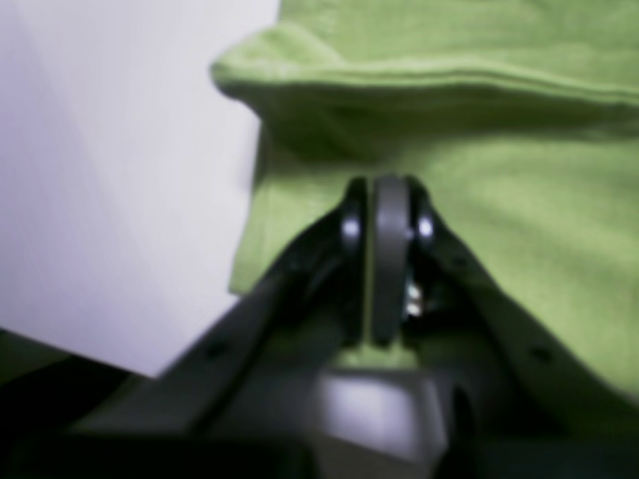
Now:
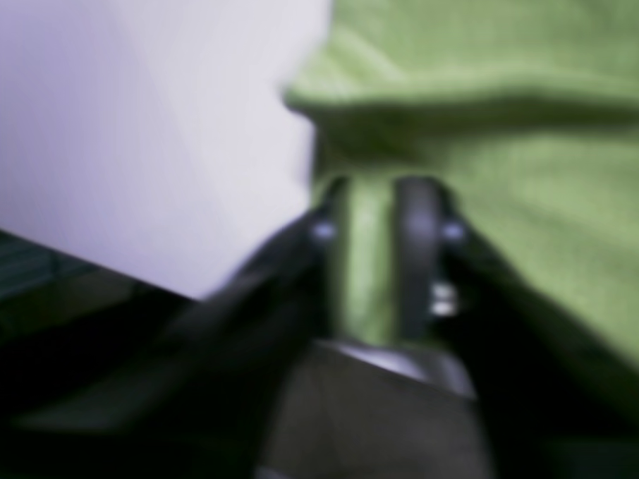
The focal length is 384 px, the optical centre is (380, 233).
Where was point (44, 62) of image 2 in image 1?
out of view
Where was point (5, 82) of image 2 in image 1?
out of view
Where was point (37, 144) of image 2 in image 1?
out of view
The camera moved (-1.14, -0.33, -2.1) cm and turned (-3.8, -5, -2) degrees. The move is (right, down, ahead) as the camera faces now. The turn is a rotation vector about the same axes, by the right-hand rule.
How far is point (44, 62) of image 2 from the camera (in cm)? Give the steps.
In image 1: out of view, so can't triangulate
Depth by eye: about 16.2 cm
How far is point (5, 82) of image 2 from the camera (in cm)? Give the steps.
In image 1: out of view, so can't triangulate
Depth by eye: about 17.0 cm
